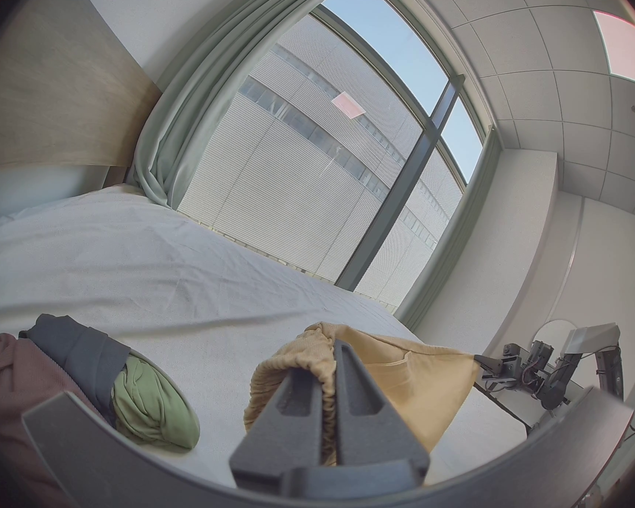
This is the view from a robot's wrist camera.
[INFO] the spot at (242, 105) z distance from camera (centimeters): 85.4
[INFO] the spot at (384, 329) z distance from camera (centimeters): 101.9
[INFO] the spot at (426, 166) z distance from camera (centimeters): 147.3
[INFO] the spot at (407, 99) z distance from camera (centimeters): 118.2
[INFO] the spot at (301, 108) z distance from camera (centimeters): 99.2
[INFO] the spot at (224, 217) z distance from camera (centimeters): 105.3
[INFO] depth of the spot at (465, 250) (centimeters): 179.3
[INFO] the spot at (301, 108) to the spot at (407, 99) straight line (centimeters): 93.9
